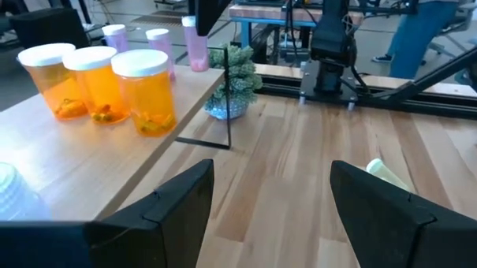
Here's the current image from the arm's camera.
Prompt: Assuming the fingertips can cover 160 millimeters in a straight line, is the pink bottle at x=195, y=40 close enough for them to reach?
Response: no

Prompt: Right or left — which way should the gripper go to line up with the white cap at x=42, y=55?
Response: left

Prompt: Up or down: which image direction moves the gripper away from the white cap at x=42, y=55?
Response: down

